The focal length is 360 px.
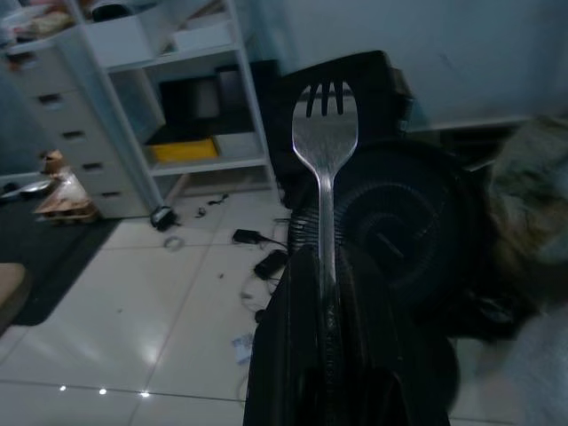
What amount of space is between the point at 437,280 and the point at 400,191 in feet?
0.540

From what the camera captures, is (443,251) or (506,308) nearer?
(443,251)

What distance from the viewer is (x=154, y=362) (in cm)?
101.3

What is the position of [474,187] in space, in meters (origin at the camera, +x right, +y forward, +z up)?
(0.306, 0.582, 0.035)

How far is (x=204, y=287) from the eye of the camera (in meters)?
1.186

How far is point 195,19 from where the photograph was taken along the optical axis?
1135 millimetres

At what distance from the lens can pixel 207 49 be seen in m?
1.135

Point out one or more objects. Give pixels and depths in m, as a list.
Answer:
- metal fork (326, 143): 0.127 m

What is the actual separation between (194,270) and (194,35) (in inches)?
29.96

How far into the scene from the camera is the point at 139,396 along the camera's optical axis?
3.106 feet

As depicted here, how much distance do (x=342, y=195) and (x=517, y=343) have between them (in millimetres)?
513

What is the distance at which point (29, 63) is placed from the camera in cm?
118.4

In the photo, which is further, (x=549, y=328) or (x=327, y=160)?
(x=549, y=328)

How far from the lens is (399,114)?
1063 millimetres

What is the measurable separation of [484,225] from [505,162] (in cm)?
23.4

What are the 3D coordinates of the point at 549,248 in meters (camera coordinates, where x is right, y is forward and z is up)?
(0.454, 0.619, -0.068)

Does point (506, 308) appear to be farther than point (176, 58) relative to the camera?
No

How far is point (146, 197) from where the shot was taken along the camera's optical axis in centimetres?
152.4
